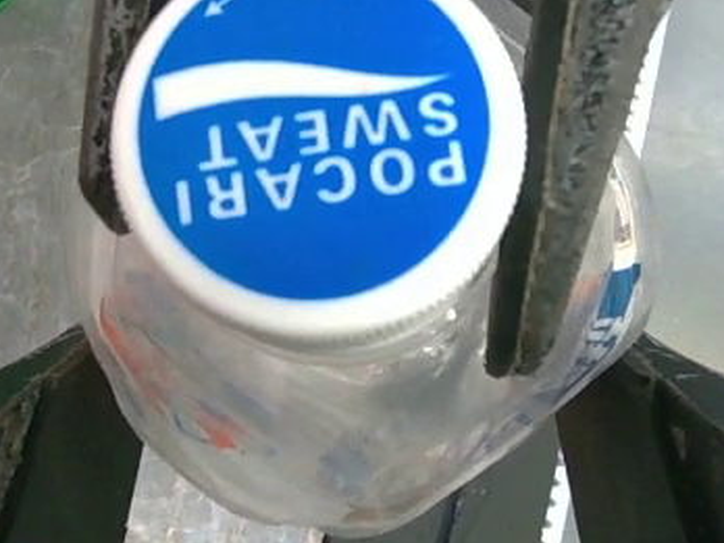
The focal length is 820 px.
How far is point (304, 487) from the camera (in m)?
0.102
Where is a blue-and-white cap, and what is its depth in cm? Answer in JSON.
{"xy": [319, 140], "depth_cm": 5.6}
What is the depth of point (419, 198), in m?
0.055
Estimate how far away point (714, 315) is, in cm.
48.9
